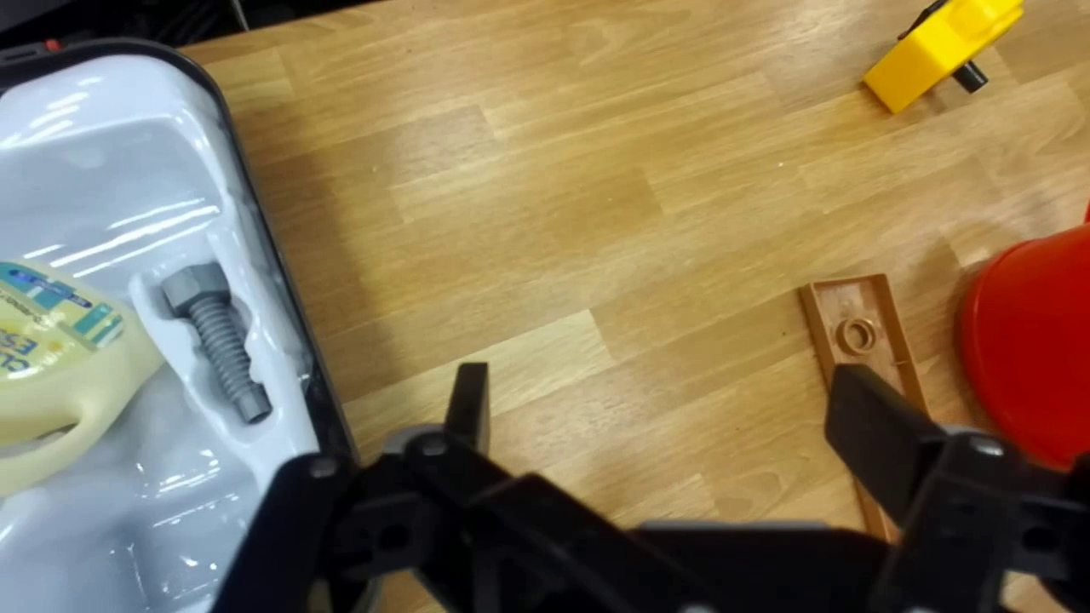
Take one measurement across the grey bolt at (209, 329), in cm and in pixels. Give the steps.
Real size ≈ 4.9 cm
Edge pixels: (188, 266), (238, 411)
Size in the image = √((238 - 188)² + (411 - 266)²) = 153 px
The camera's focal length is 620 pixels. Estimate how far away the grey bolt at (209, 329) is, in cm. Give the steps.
Distance = focal length · real size / size in the image = 620 · 4.9 / 153 = 19.9 cm
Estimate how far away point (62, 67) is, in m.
0.214
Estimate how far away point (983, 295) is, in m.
0.291
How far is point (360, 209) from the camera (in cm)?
27.0
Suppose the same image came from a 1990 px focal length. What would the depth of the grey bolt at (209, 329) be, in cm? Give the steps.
Distance = focal length · real size / size in the image = 1990 · 4.9 / 153 = 63.7 cm
